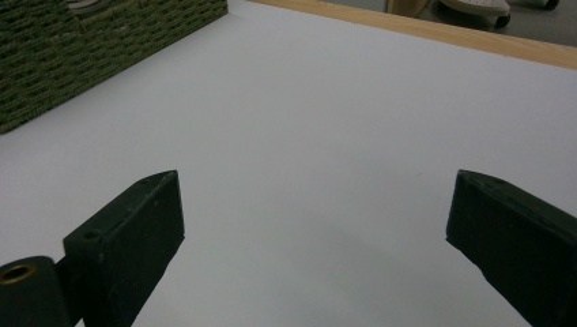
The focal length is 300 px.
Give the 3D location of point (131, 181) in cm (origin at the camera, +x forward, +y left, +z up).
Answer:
(27.5, 14.6, -1.7)

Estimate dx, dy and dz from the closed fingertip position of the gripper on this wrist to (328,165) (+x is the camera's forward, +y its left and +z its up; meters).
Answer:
(0.151, -0.027, 0.004)

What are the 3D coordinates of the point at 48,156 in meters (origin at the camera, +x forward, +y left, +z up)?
(0.313, 0.256, 0.008)

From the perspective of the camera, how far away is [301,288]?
19.6cm

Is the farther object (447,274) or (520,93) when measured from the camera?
(520,93)

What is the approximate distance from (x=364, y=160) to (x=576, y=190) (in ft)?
0.513

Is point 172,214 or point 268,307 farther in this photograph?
point 268,307

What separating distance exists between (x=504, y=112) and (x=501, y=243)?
26.8cm

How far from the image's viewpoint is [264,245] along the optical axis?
0.719ft

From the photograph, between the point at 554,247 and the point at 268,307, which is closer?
the point at 554,247

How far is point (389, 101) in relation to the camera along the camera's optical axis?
312 mm

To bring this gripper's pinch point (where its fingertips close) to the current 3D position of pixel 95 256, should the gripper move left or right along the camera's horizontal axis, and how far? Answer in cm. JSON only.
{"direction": "left", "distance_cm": 4.6}

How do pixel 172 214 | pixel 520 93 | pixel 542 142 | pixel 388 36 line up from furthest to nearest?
pixel 388 36 → pixel 520 93 → pixel 542 142 → pixel 172 214

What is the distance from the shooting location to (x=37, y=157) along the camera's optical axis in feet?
1.025

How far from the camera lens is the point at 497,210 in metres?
0.076

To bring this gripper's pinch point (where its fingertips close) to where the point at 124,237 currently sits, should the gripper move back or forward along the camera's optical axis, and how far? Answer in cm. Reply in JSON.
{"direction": "back", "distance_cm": 4.8}

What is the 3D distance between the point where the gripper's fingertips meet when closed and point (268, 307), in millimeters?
118

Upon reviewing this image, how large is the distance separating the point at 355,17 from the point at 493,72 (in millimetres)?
233

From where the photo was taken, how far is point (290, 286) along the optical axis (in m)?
0.197

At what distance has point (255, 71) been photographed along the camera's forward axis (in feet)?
1.243

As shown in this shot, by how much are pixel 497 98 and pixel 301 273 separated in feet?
0.869

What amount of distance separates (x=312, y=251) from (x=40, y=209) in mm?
248

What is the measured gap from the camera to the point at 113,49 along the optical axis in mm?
395

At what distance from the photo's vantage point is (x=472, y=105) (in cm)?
29.6

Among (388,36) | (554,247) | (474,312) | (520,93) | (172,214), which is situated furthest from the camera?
(388,36)

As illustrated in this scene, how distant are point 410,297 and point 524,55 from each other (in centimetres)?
35.6

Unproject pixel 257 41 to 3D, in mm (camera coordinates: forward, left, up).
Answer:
(432, 44, 178)
